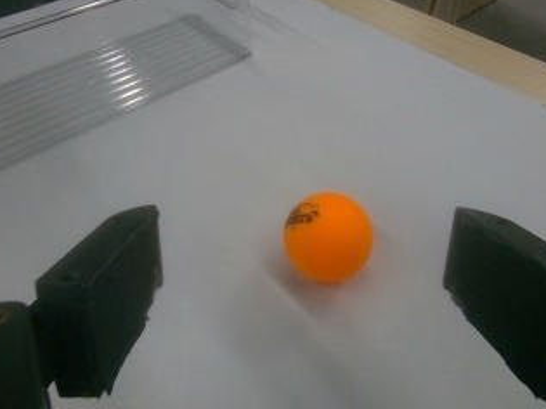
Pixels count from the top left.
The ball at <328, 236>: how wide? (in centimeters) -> 3.9 cm wide.
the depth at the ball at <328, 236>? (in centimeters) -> Roughly 15.8 cm from the viewpoint.
